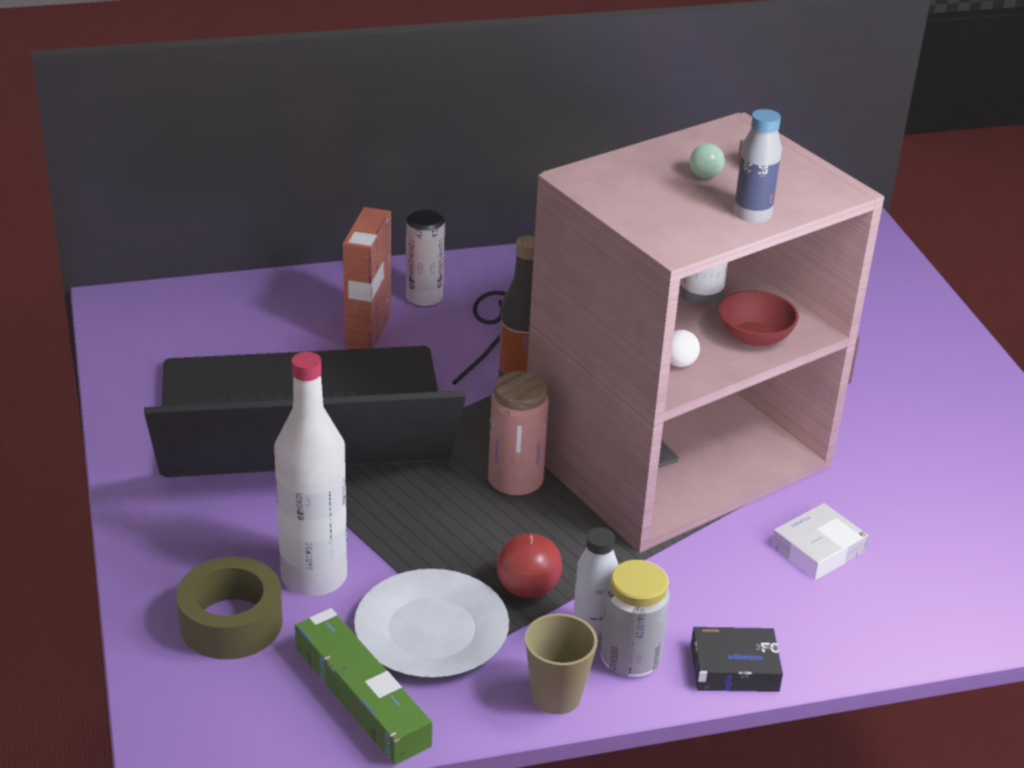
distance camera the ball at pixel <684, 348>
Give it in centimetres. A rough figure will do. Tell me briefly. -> 194 cm.
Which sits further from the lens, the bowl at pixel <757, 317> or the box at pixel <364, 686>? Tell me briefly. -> The bowl sits farther back.
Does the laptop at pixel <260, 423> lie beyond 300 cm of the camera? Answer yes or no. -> no
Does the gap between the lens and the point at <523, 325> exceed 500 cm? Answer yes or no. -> no
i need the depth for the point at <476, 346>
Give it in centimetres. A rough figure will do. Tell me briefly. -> Close to 235 cm.
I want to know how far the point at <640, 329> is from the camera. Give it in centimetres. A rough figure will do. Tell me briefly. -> About 186 cm from the camera.
